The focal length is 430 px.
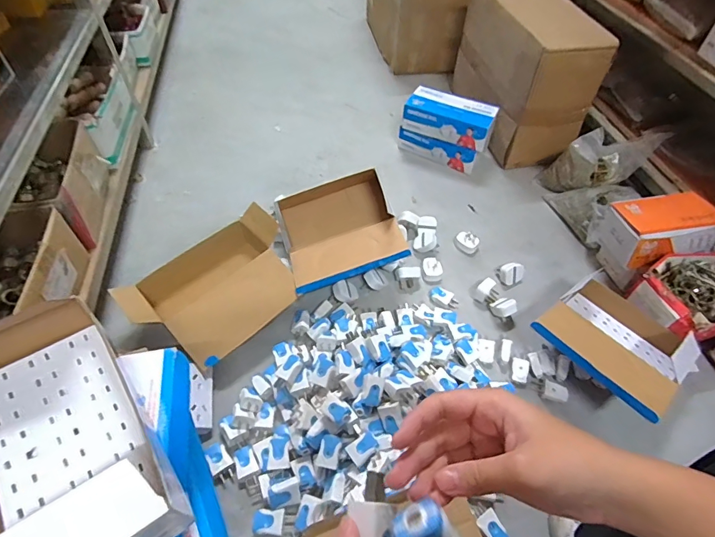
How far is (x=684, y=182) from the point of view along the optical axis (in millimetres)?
895

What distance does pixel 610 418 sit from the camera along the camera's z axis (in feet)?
2.256

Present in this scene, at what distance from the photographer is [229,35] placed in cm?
155.5

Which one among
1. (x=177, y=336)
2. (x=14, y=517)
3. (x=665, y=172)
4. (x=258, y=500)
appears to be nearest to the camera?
(x=14, y=517)

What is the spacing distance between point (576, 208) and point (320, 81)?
2.974 feet

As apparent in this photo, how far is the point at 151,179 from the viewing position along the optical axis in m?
1.064

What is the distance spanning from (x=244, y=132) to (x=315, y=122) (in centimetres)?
20.0

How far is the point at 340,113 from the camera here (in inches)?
49.81

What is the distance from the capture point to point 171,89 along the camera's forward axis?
129.8cm

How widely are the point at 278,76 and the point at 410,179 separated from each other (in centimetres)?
65.1

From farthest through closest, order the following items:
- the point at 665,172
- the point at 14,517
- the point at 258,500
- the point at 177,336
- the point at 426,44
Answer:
the point at 426,44 > the point at 665,172 > the point at 177,336 > the point at 258,500 > the point at 14,517

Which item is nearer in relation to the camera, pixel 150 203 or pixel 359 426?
pixel 359 426

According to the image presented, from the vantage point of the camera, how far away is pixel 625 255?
783mm

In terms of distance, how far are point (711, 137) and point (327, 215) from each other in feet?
2.960

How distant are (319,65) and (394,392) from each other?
3.964 ft

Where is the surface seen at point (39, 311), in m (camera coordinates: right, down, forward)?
(-0.284, 0.037, 0.409)

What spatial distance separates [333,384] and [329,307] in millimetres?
155

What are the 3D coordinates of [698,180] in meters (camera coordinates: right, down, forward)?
(0.757, -0.194, 0.884)

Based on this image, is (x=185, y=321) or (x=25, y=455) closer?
(x=25, y=455)

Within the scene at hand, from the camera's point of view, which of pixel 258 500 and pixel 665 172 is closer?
pixel 258 500

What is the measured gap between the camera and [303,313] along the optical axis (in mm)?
808

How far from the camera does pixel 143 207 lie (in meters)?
1.003

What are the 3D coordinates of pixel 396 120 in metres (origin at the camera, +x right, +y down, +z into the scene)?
(0.118, -0.434, 1.226)
